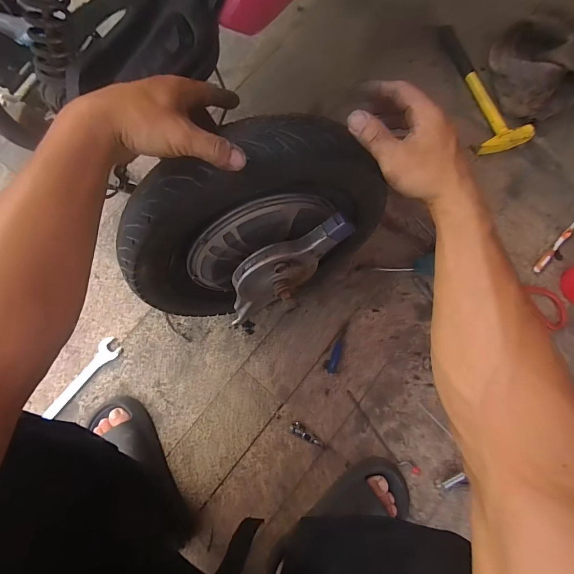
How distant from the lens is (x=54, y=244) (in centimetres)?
23.3

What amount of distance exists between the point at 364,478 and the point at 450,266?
43.2 cm

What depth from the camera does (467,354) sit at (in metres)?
0.264

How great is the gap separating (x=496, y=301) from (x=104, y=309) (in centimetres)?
64.1

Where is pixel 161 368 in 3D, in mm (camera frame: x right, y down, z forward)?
(-229, 148, 634)

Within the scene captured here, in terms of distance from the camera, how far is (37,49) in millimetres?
354

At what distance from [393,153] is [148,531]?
1.712ft

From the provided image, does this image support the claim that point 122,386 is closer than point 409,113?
No

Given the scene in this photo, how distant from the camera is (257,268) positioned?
0.426 m

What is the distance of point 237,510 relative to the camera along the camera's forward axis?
57.8 cm

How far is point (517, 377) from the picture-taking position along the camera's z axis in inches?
9.55

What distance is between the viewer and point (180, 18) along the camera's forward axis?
0.408m

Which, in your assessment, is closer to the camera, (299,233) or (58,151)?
(58,151)

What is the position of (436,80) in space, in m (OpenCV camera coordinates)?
(0.314, -0.433, 0.734)

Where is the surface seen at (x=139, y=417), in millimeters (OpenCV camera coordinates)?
(-251, 221, 593)

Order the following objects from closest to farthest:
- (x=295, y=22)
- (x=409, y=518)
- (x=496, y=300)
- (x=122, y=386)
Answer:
(x=496, y=300) → (x=409, y=518) → (x=122, y=386) → (x=295, y=22)

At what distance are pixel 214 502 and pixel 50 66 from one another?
642 millimetres

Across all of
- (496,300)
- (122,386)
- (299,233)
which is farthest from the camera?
(122,386)

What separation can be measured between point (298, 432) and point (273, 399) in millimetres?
70

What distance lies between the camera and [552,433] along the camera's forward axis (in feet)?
0.756

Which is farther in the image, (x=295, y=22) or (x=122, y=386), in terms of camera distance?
(x=295, y=22)

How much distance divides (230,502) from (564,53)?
3.218 ft

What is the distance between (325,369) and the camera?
62.8 cm
